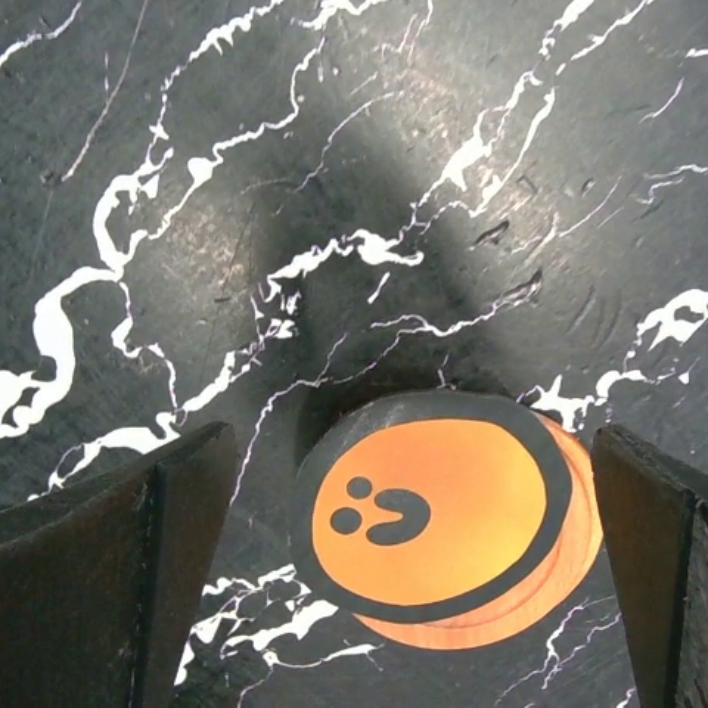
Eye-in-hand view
**Question:** Which way, and how far, should the hand shift sideways to be centered on the ringed brown coaster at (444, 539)?
**Answer:** right by 0.3 in

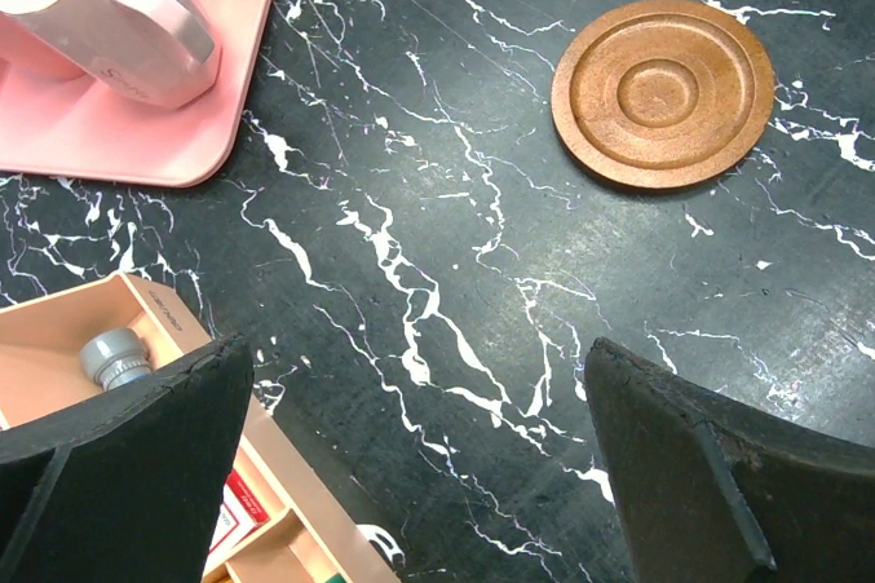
**Question:** Which way, and how far, should the hand shift sideways to be centered on the pink tray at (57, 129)?
**Answer:** left by 10.2 in

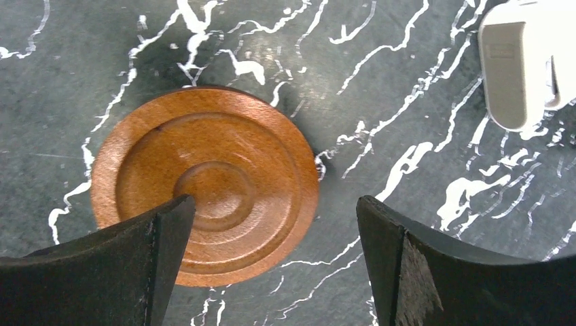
**Question:** Which way, and how far, should the hand shift sideways to be centered on the ringed coaster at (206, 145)?
**Answer:** left by 1.2 in

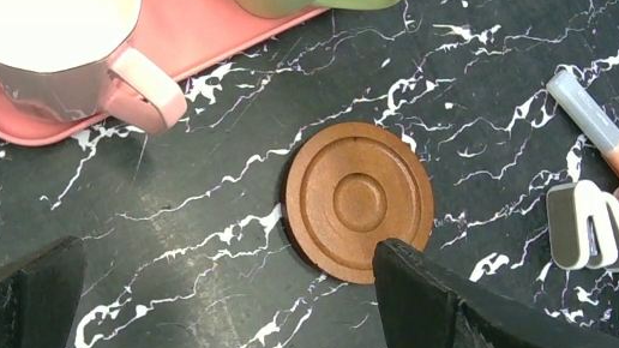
**Question:** Which way, and how far, should the hand shift sideways to be centered on the tray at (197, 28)?
**Answer:** left by 1.0 in

